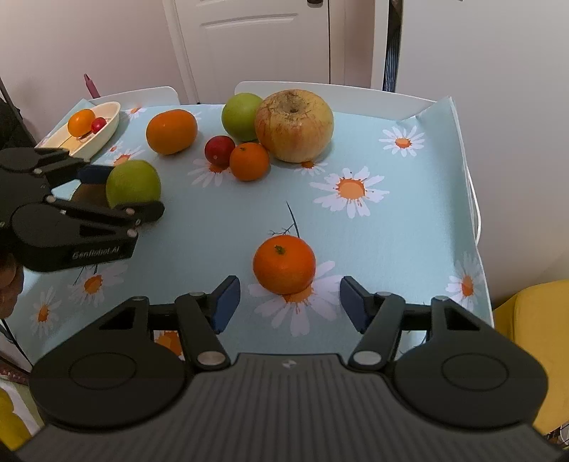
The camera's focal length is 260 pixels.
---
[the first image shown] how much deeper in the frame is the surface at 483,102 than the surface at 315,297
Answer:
11.6 cm
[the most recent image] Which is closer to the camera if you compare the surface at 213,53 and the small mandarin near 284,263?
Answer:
the small mandarin near 284,263
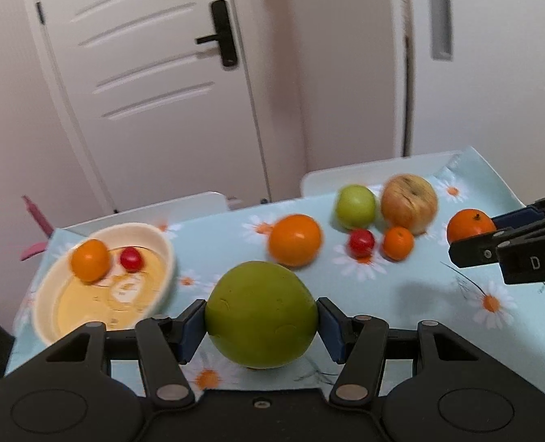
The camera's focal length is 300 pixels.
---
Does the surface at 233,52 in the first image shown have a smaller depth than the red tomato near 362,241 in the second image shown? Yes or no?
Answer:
no
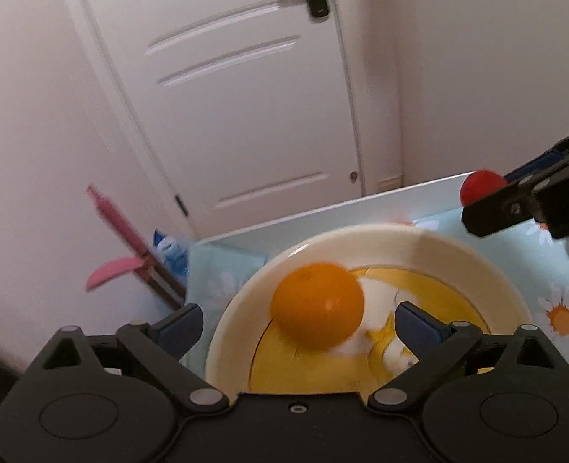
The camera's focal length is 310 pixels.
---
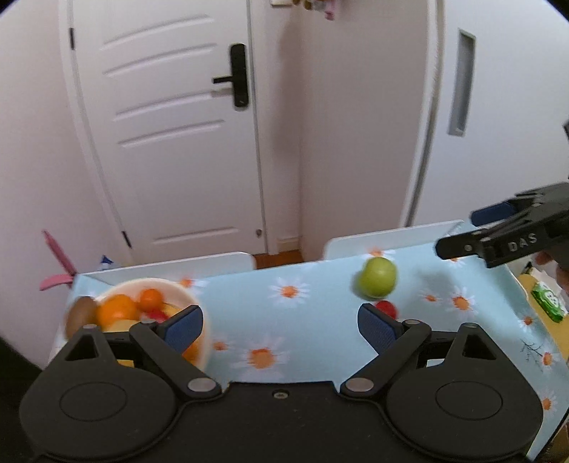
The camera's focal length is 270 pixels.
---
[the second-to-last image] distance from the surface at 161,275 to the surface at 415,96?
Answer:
94.7 cm
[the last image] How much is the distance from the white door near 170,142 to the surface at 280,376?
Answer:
108.2 cm
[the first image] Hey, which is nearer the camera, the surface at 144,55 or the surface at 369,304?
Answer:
the surface at 369,304
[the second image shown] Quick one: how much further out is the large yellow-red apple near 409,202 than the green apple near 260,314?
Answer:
18.5 cm
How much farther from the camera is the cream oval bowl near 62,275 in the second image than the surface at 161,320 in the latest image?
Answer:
5.9 cm
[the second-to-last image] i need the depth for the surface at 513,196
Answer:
9.3 cm
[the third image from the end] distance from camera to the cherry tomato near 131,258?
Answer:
33.6 cm
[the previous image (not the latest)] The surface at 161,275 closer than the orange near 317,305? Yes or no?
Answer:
no
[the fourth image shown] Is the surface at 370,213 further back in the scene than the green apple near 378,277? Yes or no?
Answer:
yes
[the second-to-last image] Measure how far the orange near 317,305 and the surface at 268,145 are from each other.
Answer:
104.1 cm
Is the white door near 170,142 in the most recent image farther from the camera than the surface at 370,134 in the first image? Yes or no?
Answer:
yes
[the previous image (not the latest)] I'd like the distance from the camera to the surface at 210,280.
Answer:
22.2 cm
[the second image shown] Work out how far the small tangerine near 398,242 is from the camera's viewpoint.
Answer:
30.1 cm
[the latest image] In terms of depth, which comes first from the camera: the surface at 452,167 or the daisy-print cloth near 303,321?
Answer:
the daisy-print cloth near 303,321
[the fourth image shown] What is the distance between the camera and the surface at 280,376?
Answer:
25.5 cm
